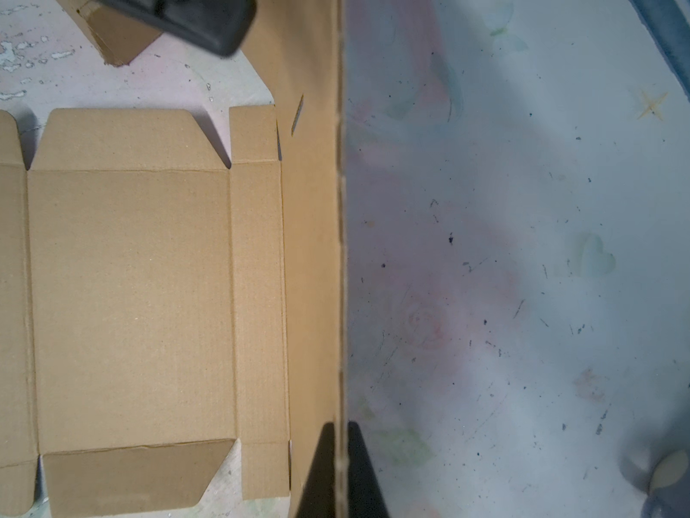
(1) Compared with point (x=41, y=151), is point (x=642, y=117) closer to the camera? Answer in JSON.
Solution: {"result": false}
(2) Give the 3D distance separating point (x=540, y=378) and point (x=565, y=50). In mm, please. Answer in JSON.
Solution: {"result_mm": 264}
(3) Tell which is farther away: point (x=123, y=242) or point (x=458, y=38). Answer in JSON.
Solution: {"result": "point (x=458, y=38)"}
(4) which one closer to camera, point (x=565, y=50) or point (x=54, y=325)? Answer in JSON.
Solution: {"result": "point (x=54, y=325)"}
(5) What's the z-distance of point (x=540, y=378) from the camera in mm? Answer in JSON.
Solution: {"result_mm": 246}
